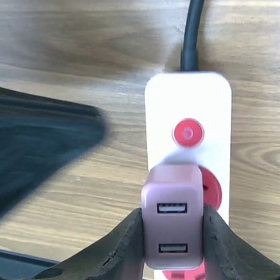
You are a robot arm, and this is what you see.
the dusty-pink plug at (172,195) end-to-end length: 1.9 inches.
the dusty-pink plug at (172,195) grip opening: 1.0 inches.
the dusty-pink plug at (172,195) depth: 5.1 inches.
